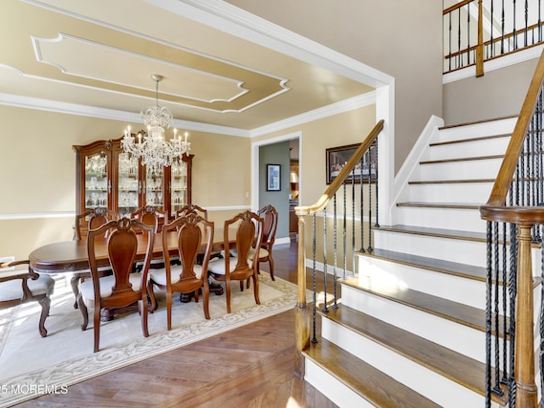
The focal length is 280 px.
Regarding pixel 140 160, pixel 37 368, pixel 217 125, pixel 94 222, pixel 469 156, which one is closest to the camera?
pixel 37 368

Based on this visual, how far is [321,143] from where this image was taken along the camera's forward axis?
4.54m

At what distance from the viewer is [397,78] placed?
2.72 metres

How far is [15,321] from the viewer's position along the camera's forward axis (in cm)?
280

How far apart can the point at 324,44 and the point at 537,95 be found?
141cm

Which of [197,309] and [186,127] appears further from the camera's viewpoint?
[186,127]

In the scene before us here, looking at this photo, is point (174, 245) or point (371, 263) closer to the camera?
point (371, 263)

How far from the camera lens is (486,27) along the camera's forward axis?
16.3ft

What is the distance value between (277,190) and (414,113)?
4206mm

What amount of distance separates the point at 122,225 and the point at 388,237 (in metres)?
2.21

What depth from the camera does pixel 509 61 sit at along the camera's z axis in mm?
2880

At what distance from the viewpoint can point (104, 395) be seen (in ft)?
5.91

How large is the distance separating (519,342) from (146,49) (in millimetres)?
3400

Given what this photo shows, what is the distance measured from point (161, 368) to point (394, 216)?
233 centimetres

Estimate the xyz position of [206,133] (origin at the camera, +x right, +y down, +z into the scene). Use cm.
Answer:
(-133, -144, 572)

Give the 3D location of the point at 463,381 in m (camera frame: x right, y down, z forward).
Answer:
(0.89, 0.83, 1.29)

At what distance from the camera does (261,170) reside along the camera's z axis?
6.57m

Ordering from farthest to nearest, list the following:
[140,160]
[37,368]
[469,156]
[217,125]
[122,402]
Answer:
[217,125], [140,160], [469,156], [37,368], [122,402]

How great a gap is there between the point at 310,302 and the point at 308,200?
85.8 inches

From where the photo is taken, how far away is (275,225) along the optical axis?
389 centimetres

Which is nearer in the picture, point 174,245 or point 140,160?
point 174,245

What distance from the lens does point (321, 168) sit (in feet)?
15.0

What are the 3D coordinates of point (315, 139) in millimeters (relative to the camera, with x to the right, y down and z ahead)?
(736, -1082, 4652)
